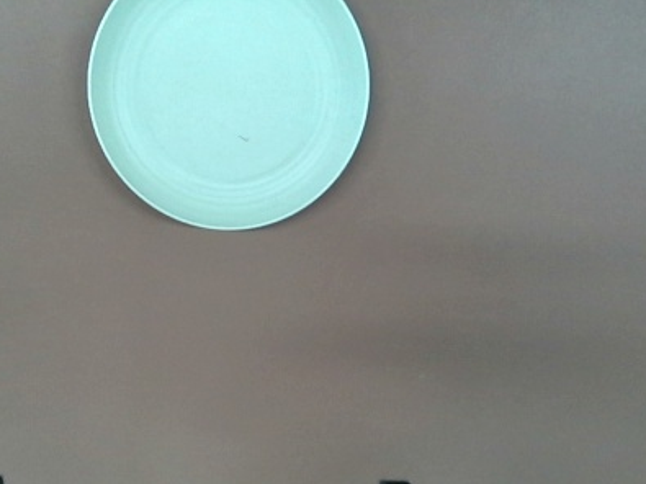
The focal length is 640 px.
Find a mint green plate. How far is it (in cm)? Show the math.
Pixel: (229, 72)
Endpoints: (89, 85), (368, 85)
Size in the image = 368 - 89 = 279 px
Real size ≈ 22.6 cm
Distance from the camera = focal length · real size / size in the image = 640 · 22.6 / 279 = 51.8 cm
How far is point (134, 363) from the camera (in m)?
0.598
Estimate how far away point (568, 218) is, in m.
0.558
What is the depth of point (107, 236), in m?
0.565
